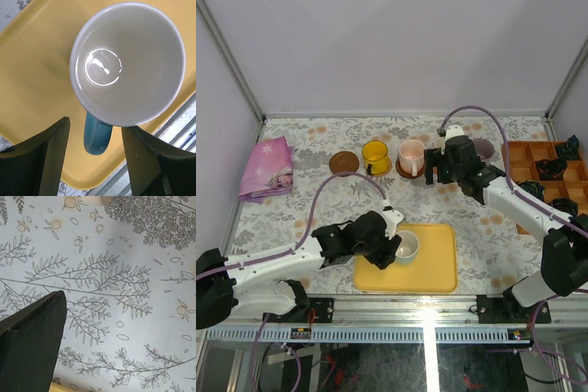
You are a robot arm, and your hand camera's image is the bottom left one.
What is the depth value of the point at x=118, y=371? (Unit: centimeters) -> 30 cm
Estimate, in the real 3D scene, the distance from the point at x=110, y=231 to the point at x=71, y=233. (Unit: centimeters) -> 4 cm
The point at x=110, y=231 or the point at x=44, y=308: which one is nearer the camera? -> the point at x=44, y=308
